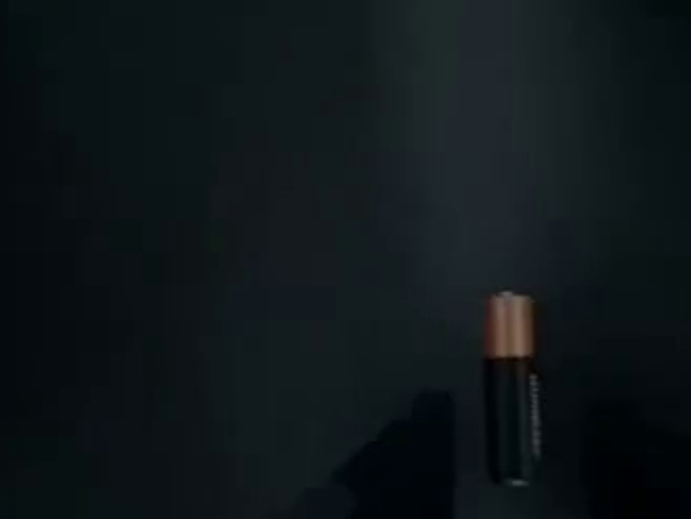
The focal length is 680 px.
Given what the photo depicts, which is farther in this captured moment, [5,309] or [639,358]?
[5,309]

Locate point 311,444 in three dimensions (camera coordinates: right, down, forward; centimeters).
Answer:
(-0.9, 5.3, 19.6)

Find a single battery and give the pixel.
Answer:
(513, 391)

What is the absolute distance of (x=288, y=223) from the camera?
0.207m

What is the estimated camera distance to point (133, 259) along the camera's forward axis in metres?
0.223

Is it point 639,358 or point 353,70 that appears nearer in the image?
point 639,358

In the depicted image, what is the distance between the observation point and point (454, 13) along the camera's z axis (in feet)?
0.659

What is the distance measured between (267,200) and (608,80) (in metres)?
0.104

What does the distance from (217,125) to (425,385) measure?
10.2cm

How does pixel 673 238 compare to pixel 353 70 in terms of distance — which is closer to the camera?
pixel 673 238

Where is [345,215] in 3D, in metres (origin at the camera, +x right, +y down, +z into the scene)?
(0.001, -0.013, 0.202)

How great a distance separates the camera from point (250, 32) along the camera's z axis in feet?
0.724

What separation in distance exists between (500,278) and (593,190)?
35 mm

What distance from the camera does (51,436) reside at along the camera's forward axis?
0.223 meters

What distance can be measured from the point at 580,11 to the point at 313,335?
12.0 centimetres

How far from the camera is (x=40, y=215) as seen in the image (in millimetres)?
235

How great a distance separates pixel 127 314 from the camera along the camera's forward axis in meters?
0.221

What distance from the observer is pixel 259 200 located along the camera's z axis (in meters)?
0.212
